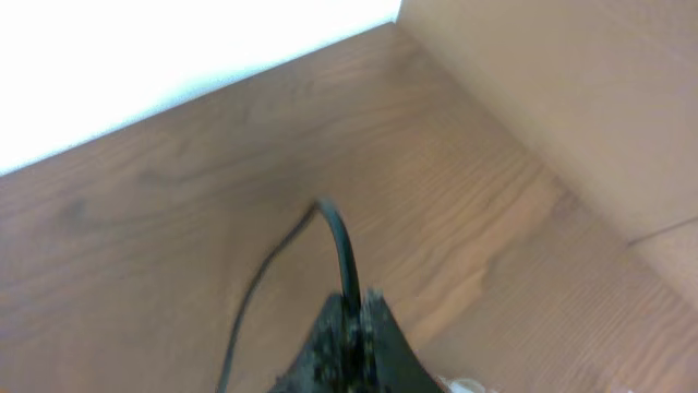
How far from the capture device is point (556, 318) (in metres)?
0.322

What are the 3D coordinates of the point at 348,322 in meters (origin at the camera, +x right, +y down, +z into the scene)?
(0.001, 0.027, 0.074)

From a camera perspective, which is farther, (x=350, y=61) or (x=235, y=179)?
(x=350, y=61)

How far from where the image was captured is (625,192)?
377 millimetres

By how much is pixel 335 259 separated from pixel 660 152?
12.85 inches

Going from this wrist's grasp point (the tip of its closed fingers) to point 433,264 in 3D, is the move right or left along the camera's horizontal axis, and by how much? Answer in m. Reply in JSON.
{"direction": "right", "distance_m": 0.082}

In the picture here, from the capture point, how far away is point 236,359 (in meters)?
0.279

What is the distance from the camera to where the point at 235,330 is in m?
0.287

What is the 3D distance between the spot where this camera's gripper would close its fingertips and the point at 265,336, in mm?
219

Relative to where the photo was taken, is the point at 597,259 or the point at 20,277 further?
the point at 597,259

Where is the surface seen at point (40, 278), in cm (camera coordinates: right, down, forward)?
(-24.9, 6.8, 28.6)

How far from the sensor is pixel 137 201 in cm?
32.1

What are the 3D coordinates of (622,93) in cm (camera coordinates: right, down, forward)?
(26.4, -9.7, 33.5)

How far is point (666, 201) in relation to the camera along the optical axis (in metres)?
0.353

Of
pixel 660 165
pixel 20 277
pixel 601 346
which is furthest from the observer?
pixel 660 165

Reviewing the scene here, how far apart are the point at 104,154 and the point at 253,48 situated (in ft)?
0.634

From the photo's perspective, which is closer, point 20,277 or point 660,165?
point 20,277

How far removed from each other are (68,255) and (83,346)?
77mm

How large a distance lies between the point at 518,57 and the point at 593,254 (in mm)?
226

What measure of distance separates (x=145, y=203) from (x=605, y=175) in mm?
473

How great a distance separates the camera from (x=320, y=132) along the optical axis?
1.226 feet

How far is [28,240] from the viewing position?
297 mm

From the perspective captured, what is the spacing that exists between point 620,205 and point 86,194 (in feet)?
1.764

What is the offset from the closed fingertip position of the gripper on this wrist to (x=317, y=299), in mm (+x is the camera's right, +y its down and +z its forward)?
(-24, 55, 210)

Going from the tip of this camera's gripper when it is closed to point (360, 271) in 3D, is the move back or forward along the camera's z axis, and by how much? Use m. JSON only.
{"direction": "forward", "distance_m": 0.224}

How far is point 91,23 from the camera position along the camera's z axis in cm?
29.1

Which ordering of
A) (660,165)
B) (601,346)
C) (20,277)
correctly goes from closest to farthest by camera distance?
1. (20,277)
2. (601,346)
3. (660,165)
